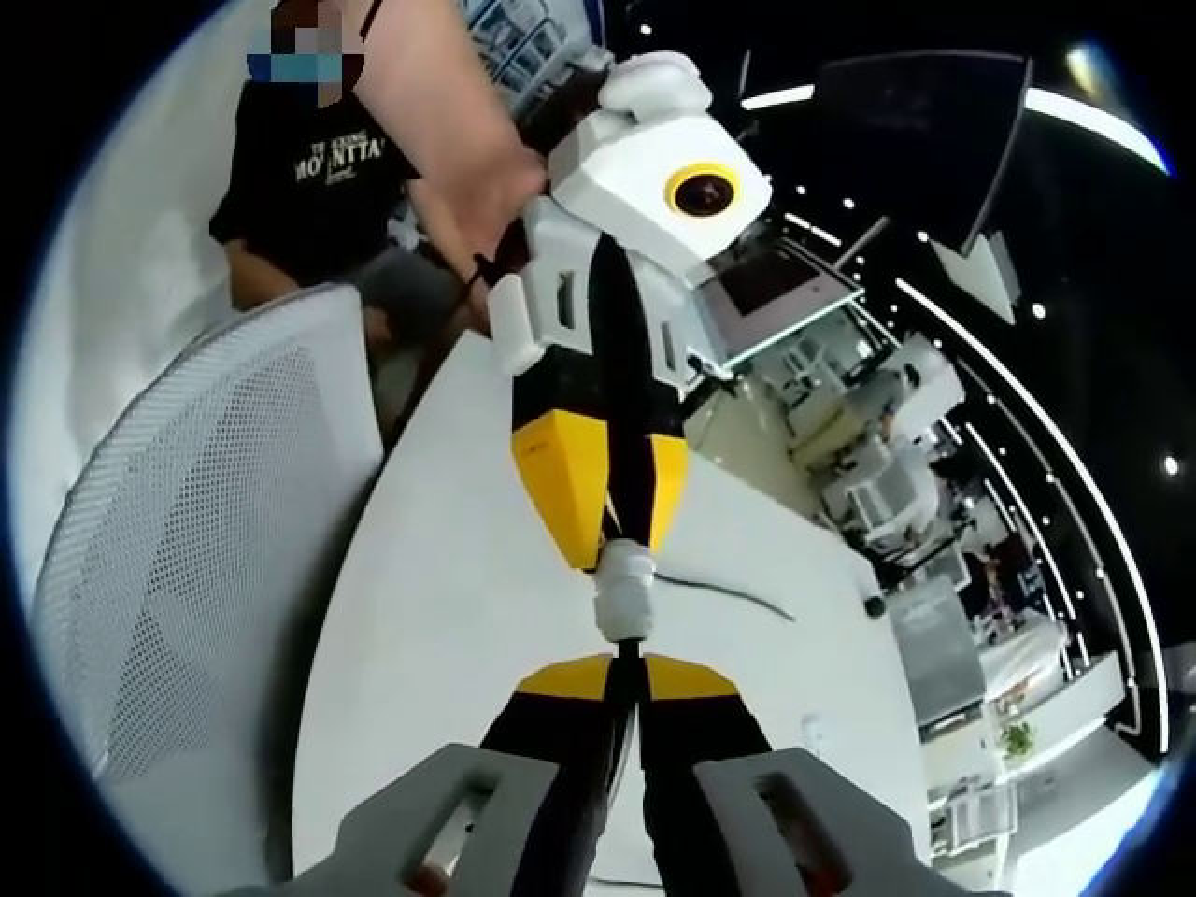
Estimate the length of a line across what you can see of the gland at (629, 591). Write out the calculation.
Physical size ≈ 1.7 cm
Endpoints: (595, 591), (651, 591)
Size in the image = 651 - 595 = 56 px
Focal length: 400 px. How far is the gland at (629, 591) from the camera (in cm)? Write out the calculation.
Distance from the camera = focal length * physical size / size in the image = 400 * 1.7 / 56 = 12.1 cm
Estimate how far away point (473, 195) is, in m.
0.159
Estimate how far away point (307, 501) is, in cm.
22.5
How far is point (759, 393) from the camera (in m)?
4.010
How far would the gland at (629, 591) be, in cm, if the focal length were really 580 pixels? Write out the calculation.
Distance from the camera = focal length * physical size / size in the image = 580 * 1.7 / 56 = 17.6 cm
